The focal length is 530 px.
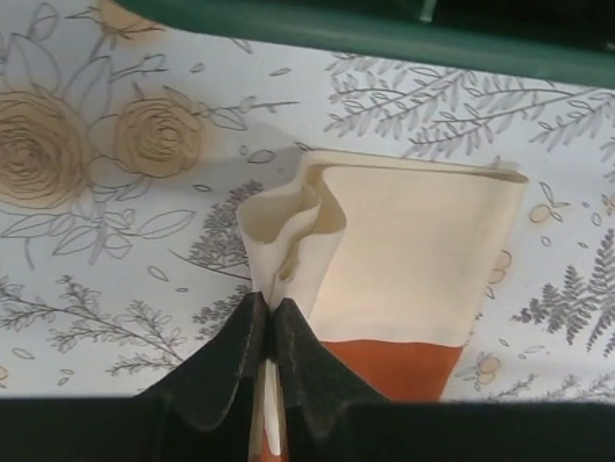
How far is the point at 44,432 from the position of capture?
3.1 cm

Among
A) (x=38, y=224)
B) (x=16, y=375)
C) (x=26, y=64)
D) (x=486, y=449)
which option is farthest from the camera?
(x=16, y=375)

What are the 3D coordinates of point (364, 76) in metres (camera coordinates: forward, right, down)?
(0.171, 0.018, -0.049)

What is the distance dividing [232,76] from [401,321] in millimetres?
120

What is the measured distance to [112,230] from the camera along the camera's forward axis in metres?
0.18

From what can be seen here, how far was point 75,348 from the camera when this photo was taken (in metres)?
0.20

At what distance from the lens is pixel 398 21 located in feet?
0.27

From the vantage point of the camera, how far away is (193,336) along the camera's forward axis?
0.679 ft

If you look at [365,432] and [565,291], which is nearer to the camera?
[365,432]

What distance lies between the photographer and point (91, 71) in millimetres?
152

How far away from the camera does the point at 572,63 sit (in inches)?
3.53

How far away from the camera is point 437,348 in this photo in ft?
0.76

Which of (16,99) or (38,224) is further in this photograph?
(38,224)

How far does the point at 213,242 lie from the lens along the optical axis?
188 mm

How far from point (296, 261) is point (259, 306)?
3.2 centimetres

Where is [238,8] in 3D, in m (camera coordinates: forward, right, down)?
(0.074, -0.010, -0.031)

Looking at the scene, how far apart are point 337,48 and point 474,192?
13.2 cm

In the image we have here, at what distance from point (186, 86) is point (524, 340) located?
0.613 ft

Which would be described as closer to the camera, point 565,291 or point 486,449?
point 486,449

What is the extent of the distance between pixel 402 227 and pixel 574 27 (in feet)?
0.33

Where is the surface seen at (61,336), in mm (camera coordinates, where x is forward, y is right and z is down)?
(194, -93, 40)

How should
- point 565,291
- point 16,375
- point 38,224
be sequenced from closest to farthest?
1. point 38,224
2. point 16,375
3. point 565,291

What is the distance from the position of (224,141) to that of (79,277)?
0.235ft
